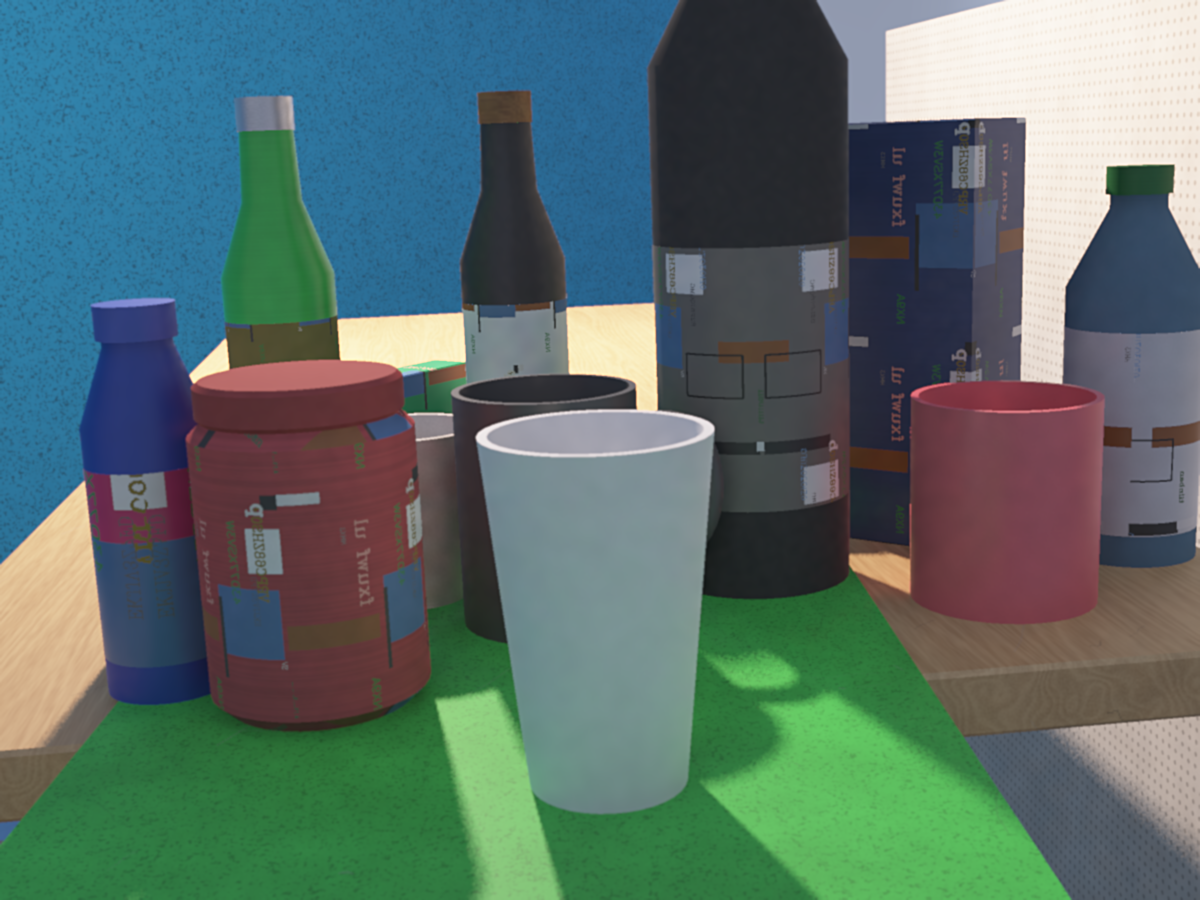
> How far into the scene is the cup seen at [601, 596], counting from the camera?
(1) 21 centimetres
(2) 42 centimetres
(2)
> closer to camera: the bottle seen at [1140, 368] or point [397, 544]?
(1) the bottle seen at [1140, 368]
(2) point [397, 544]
(2)
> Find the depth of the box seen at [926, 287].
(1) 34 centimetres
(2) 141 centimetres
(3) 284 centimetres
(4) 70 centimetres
(4)
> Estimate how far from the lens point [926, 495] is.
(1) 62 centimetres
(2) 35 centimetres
(1)
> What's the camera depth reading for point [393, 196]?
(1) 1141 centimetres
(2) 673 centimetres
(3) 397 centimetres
(3)
